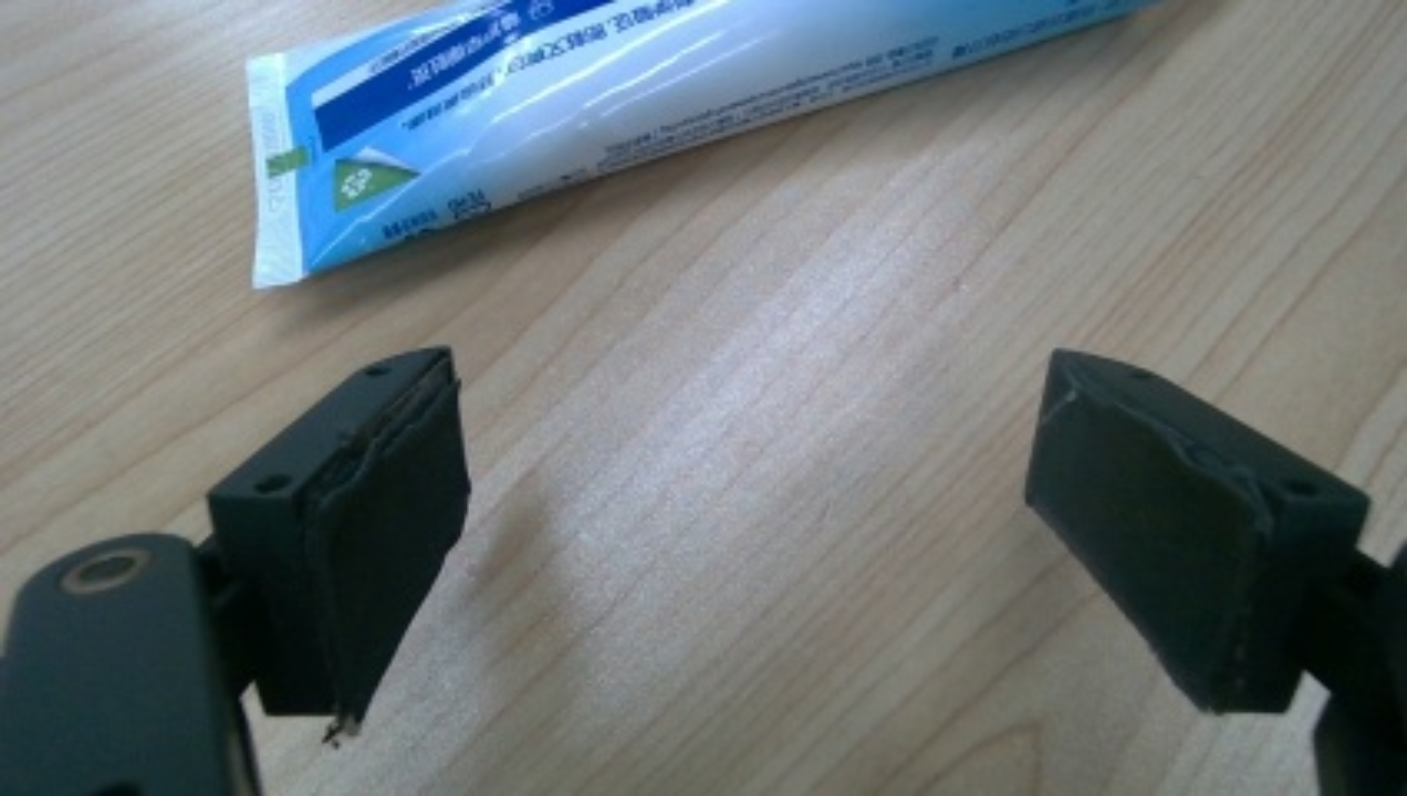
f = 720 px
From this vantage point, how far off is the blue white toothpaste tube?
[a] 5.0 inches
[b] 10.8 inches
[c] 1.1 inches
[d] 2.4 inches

a

